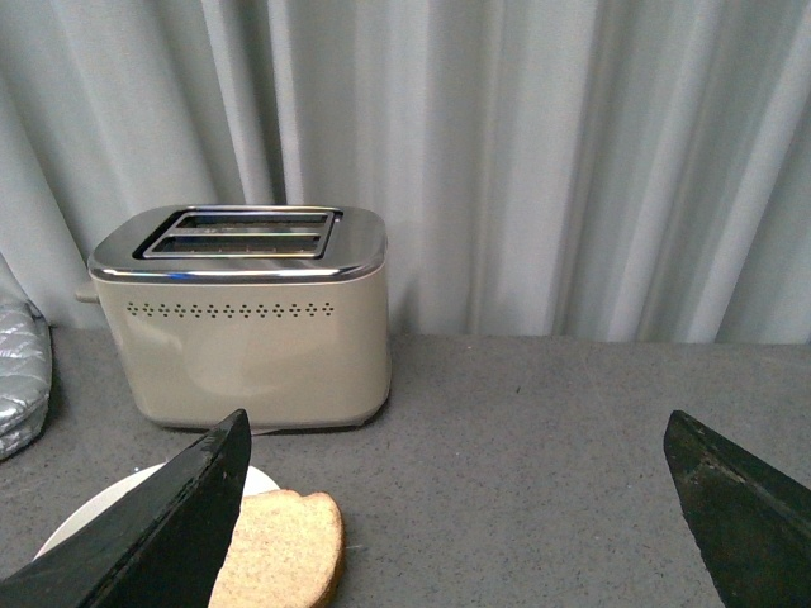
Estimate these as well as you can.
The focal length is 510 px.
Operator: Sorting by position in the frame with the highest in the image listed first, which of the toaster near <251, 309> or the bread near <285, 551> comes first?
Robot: the toaster
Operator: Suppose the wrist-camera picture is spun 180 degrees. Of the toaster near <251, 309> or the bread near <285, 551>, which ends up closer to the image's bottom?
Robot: the toaster
